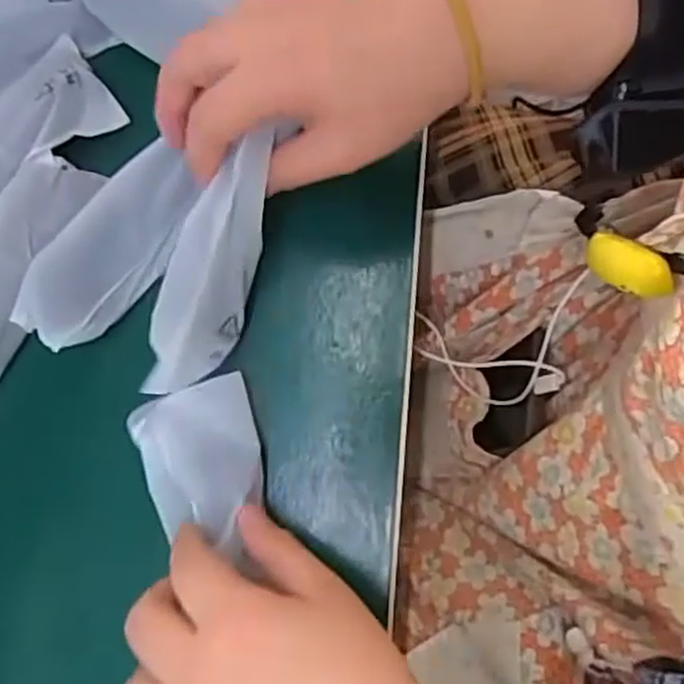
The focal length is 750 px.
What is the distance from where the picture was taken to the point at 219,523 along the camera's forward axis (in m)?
0.311

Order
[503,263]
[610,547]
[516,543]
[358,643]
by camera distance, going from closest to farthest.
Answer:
[358,643] → [610,547] → [516,543] → [503,263]

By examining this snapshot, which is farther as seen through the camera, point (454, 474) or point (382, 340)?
point (454, 474)

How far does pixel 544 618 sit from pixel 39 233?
1.029 feet

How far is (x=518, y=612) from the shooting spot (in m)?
0.408

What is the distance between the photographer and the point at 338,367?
1.145 ft

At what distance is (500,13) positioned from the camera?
288 millimetres

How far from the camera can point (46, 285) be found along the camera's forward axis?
1.077ft

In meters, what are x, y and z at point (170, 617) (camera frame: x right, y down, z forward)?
(-0.062, 0.099, 0.280)

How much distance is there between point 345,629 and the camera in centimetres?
26.7

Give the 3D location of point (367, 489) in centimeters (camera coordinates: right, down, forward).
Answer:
(1.1, 6.6, 34.2)

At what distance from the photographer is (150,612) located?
287 mm

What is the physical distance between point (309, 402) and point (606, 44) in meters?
0.197

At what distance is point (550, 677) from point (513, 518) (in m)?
0.076

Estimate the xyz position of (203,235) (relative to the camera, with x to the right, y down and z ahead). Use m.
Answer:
(-0.058, -0.045, 0.312)

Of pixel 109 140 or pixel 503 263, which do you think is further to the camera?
pixel 503 263

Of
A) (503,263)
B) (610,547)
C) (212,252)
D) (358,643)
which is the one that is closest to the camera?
(358,643)

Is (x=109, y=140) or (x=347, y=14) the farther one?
(x=109, y=140)

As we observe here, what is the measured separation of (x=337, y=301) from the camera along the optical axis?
35.5 centimetres

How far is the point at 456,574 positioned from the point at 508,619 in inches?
1.66

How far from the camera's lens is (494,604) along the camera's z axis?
1.373ft

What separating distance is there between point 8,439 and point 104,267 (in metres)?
0.097
